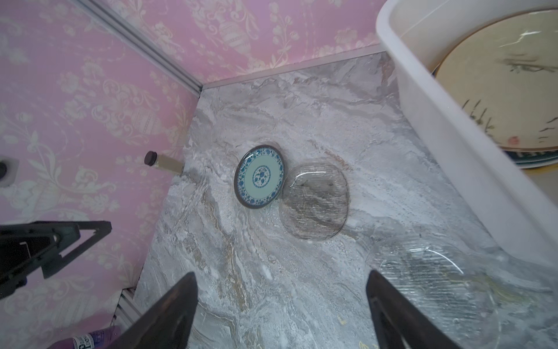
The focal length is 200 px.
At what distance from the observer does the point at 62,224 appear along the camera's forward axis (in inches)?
7.39

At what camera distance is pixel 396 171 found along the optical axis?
0.343m

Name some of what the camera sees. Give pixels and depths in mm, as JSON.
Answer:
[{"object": "cream plate", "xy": [497, 91], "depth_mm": 266}]

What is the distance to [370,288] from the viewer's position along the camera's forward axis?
9.0 cm

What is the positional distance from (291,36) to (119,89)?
541mm

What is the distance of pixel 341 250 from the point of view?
352 mm

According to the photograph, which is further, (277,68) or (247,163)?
(277,68)

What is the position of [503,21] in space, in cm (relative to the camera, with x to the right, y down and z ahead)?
(29.5, -18.4, 25.9)

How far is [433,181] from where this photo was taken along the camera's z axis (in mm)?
313

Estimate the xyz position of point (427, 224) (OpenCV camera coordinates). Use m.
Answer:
(0.225, 0.079, 0.302)

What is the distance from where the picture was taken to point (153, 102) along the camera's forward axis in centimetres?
68.4

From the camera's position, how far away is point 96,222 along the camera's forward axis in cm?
26.2

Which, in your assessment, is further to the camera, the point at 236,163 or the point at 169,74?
the point at 169,74

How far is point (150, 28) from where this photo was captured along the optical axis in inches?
22.87

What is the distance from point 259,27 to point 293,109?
0.207 meters

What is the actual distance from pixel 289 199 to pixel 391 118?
0.250m

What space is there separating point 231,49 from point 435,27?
49.5 cm

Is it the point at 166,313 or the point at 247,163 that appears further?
the point at 247,163
